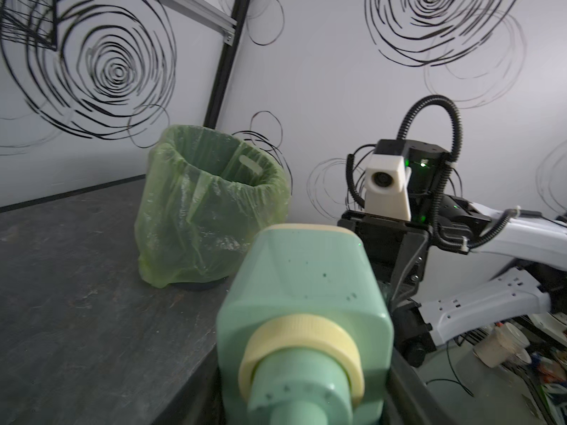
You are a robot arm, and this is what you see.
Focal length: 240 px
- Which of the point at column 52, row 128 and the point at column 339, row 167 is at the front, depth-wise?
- The point at column 52, row 128
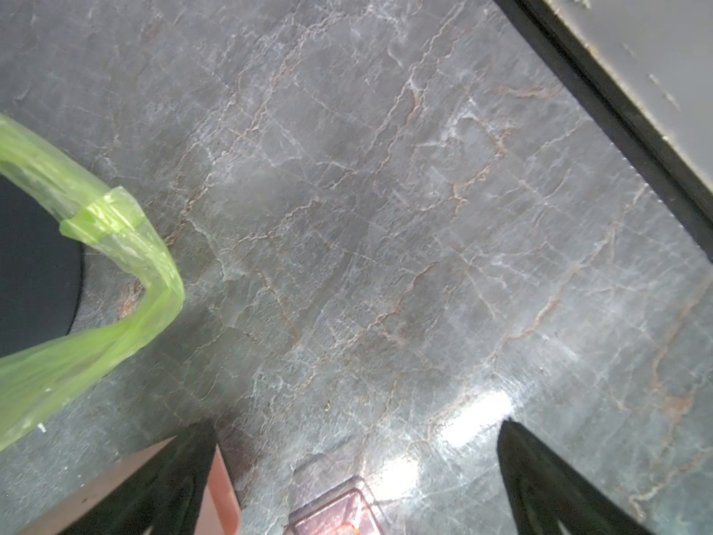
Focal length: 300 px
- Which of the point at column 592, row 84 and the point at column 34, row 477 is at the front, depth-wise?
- The point at column 592, row 84
